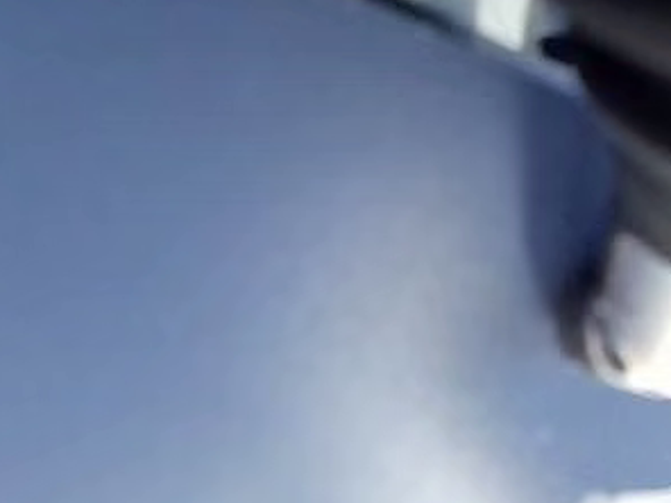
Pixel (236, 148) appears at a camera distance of 3.1 in.
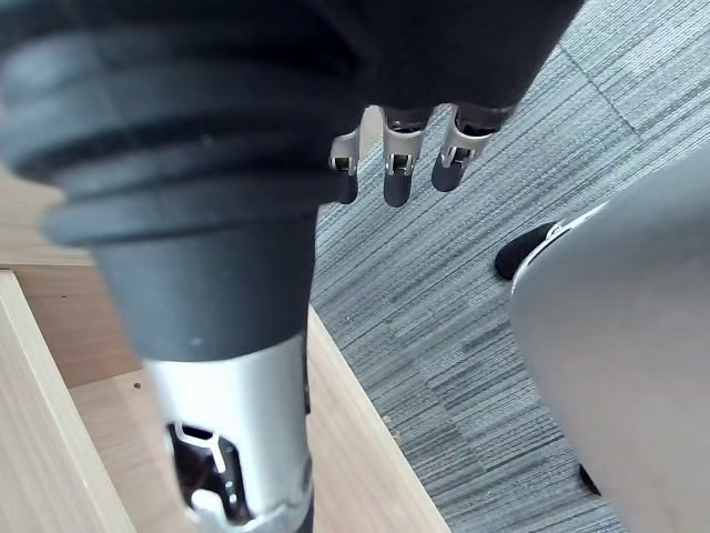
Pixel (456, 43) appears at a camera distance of 2.4 in.
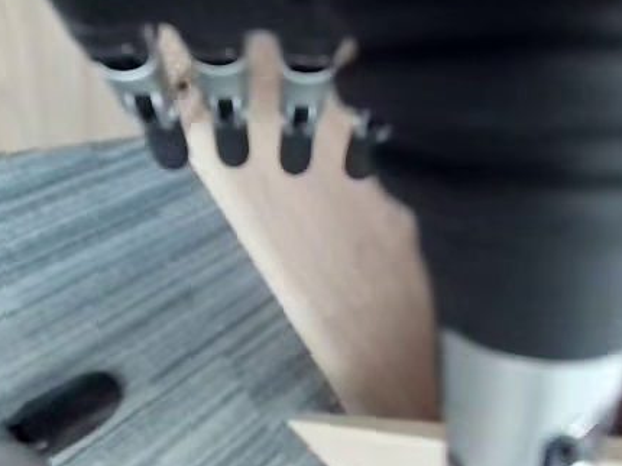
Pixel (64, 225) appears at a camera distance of 21.5 in.
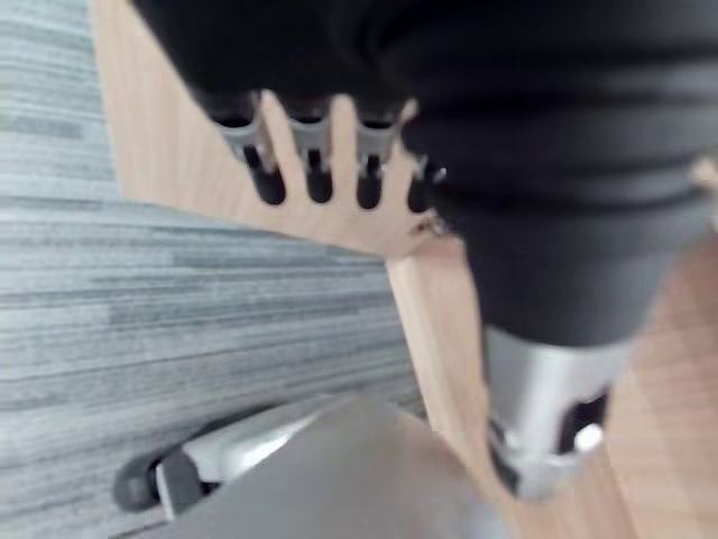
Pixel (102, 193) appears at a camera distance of 18.3 in.
